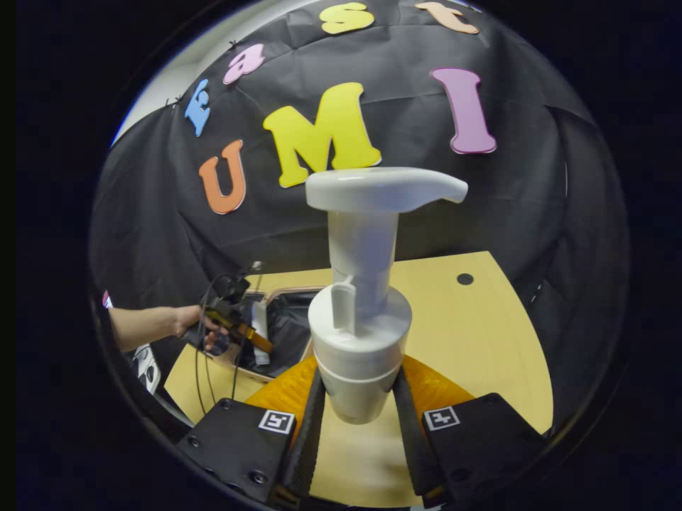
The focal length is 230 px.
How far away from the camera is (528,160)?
542mm

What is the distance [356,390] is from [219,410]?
0.065 meters

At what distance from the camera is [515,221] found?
0.675 m

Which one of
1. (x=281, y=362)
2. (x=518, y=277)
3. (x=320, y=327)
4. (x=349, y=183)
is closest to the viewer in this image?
(x=349, y=183)

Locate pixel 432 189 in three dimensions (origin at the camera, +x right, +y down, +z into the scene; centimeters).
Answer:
(2.6, -2.2, 6.2)

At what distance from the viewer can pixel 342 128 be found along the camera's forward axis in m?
0.624

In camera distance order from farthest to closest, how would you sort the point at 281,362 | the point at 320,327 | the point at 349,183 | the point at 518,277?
the point at 518,277, the point at 281,362, the point at 320,327, the point at 349,183

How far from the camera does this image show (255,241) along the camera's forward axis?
970 mm

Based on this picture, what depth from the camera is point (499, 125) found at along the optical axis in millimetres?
510

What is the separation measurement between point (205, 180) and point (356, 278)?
1.086 m

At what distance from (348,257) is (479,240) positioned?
854 millimetres

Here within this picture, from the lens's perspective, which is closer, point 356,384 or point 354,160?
point 356,384

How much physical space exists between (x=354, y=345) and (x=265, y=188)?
0.860 m

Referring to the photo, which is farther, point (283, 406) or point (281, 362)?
point (281, 362)

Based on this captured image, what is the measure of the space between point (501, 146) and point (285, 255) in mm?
947

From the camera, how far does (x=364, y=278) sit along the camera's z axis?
75 millimetres

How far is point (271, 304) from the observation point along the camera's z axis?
0.739 m

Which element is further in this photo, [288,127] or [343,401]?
[288,127]

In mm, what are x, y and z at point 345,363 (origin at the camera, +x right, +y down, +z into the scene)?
(1, 48, 83)

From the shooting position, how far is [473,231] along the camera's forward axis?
0.739 meters

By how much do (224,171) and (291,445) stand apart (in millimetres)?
1023

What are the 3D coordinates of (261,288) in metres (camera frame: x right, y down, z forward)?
(-0.337, 0.150, 0.932)

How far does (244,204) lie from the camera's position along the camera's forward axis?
0.882m
